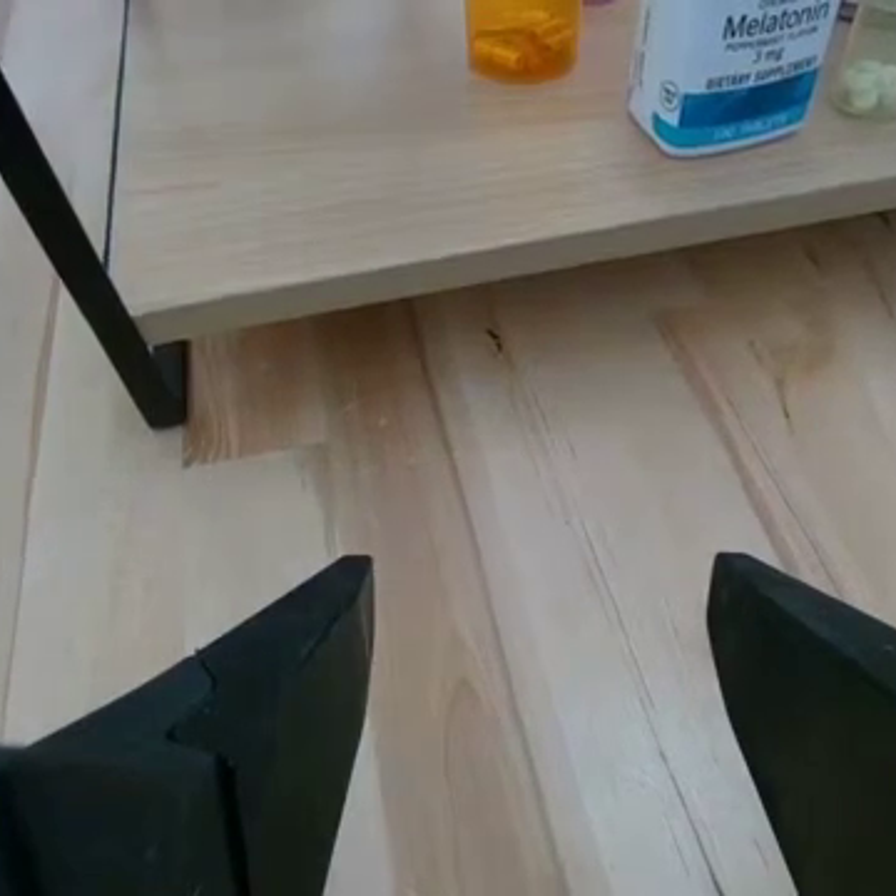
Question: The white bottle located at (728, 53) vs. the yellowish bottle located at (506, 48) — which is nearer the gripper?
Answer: The white bottle.

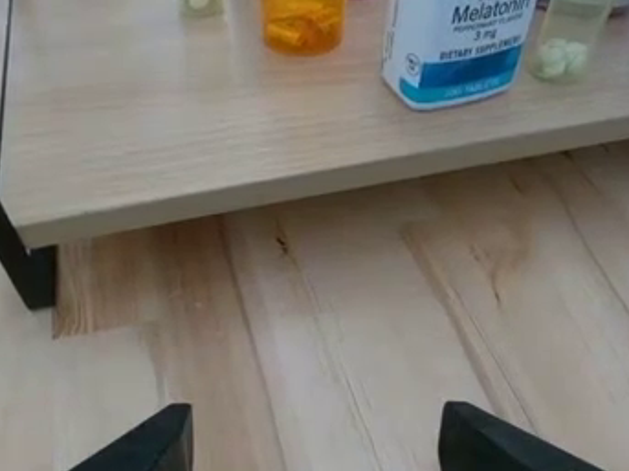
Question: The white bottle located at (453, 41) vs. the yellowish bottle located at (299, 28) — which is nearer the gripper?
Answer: The white bottle.

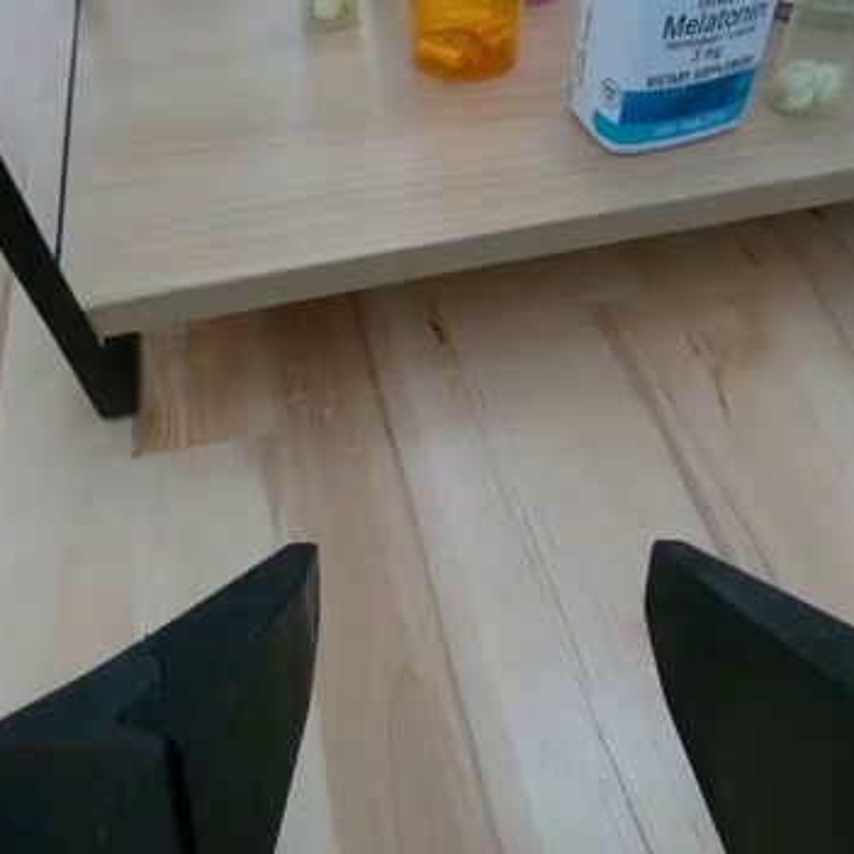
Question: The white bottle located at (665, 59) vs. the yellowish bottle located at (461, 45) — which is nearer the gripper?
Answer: The white bottle.

